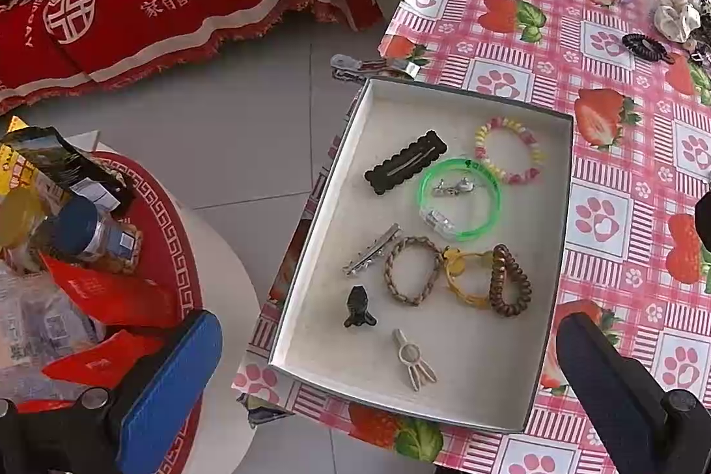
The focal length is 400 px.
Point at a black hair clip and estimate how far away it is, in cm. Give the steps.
Location: (417, 156)
Edges: (371, 186), (441, 140)
Span in the image = √((441 − 371)² + (186 − 140)²) = 84 px
Real span ≈ 8.0 cm
Distance from the camera = focal length × real span ÷ span in the image = 400 × 8.0 ÷ 84 = 38.1 cm
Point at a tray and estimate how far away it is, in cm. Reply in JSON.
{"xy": [486, 359], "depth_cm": 31.1}
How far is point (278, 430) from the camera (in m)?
0.787
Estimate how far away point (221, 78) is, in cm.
115.4
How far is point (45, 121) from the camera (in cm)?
120.4
